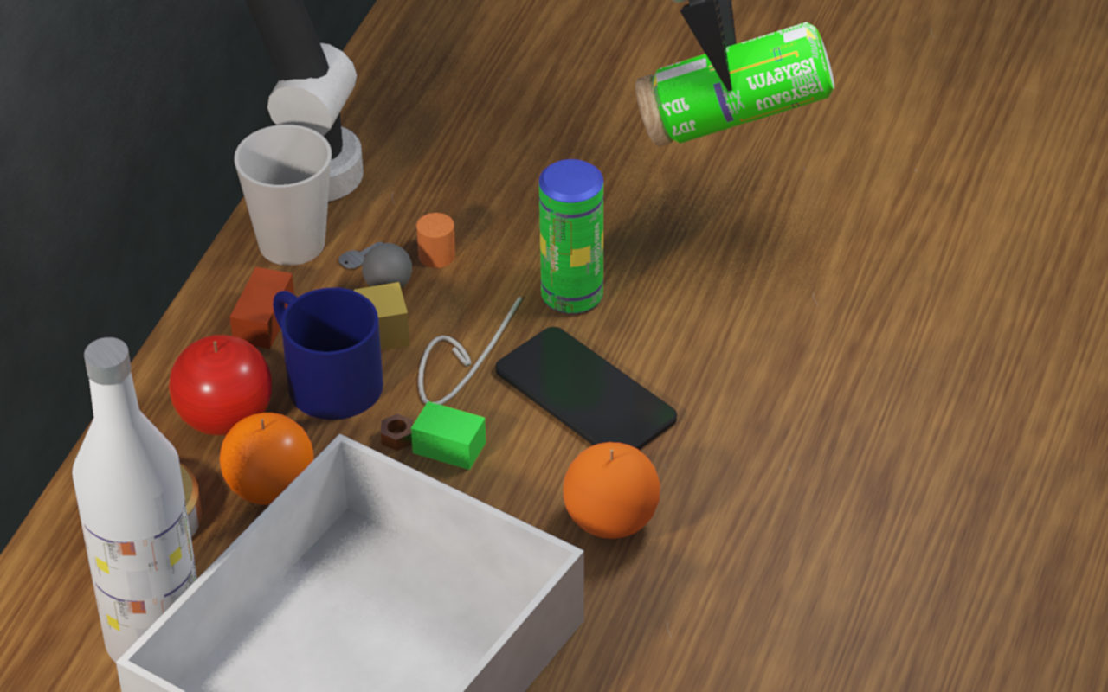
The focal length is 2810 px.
further back: pixel [137, 153] or the block at [259, 308]: pixel [137, 153]
sensor-to-mug at [331, 351] distance: 2.36 meters
3D dist the block at [259, 308] to the nut at [395, 426]: 0.17 meters
